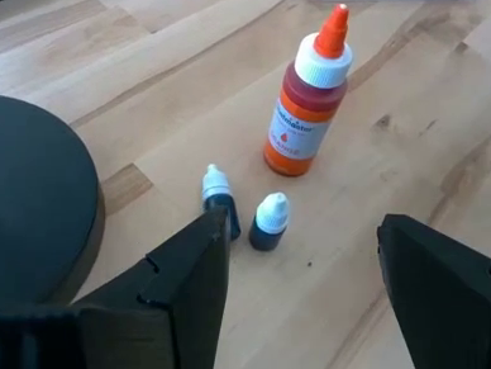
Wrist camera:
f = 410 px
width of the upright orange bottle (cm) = 4
